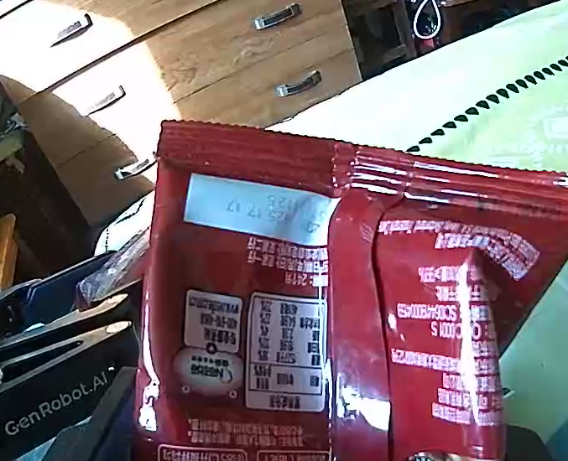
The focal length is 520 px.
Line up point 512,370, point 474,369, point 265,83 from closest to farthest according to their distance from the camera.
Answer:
1. point 474,369
2. point 512,370
3. point 265,83

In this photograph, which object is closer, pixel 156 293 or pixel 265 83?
pixel 156 293

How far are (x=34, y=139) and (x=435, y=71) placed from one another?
87.3 centimetres

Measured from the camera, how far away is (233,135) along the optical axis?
0.10 m

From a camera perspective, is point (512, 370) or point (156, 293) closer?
point (156, 293)

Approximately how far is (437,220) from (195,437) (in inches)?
2.46

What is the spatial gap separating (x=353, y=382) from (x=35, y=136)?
3.602ft

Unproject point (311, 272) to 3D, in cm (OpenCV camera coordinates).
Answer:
(0.5, 0.8, 9.9)

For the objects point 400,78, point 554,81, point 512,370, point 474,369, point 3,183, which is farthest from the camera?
point 3,183

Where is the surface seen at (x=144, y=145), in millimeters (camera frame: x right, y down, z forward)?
(-316, -194, 1130)

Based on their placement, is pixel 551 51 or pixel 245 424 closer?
pixel 245 424

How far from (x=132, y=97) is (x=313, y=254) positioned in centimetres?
106.1

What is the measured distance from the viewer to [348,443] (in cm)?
9.0

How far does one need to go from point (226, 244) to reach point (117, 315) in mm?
73

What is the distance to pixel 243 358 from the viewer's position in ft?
0.31

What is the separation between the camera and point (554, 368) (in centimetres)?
29.6

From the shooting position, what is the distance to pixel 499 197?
9.7 centimetres

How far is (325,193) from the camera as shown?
102mm

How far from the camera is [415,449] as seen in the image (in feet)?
0.28

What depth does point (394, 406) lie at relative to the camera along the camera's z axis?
0.09m

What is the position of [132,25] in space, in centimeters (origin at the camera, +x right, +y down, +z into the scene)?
(-31.6, -42.6, 97.7)

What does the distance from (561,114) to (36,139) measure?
3.310ft

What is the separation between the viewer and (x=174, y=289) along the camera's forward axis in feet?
0.32
